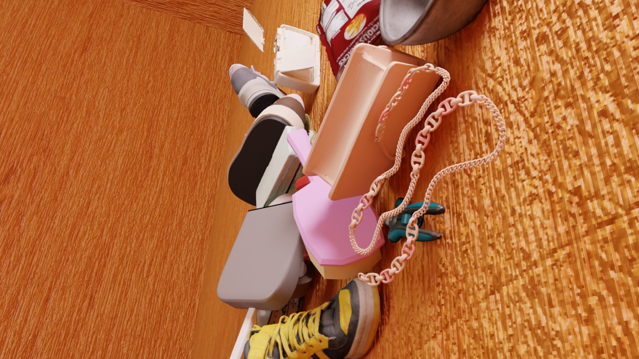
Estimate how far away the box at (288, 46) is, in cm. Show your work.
Opposite edges: (243, 8), (313, 92)
True span across the line of sight ≈ 22.3 cm
Span in pixels = sqrt((313 - 243)^2 + (92 - 8)^2) = 109 px
Focal length ≈ 460 px
Depth = focal length * true span / span in pixels = 460 * 22.3 / 109 = 94.1 cm
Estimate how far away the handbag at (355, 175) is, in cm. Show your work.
Opposite edges: (498, 112), (359, 277)
True span across the line of sight ≈ 21.4 cm
Span in pixels = sqrt((498 - 359)^2 + (277 - 112)^2) = 216 px
Depth = focal length * true span / span in pixels = 460 * 21.4 / 216 = 45.6 cm
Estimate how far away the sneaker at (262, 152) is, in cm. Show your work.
Opposite edges: (298, 95), (235, 195)
True span across the line of sight ≈ 23.7 cm
Span in pixels = sqrt((298 - 235)^2 + (195 - 95)^2) = 118 px
Depth = focal length * true span / span in pixels = 460 * 23.7 / 118 = 92.4 cm
